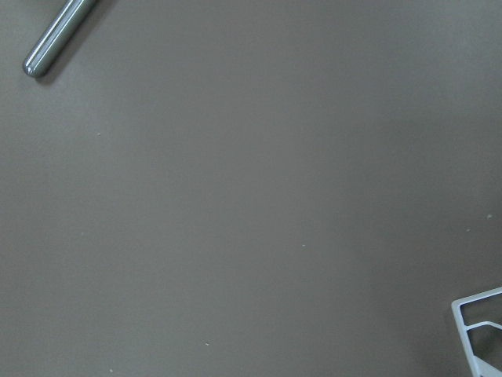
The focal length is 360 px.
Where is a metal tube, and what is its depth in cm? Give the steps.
Position in the image: (37, 63)
Opposite edges: (48, 27), (66, 40)
Span in the image = √((66 − 48)² + (40 − 27)²) = 22 px
Actual span ≈ 2.6 cm
Depth = focal length × actual span / span in the image = 360 × 2.6 / 22 = 42.5 cm
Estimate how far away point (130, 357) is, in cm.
40.8
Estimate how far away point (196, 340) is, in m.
0.408
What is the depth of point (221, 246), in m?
0.419
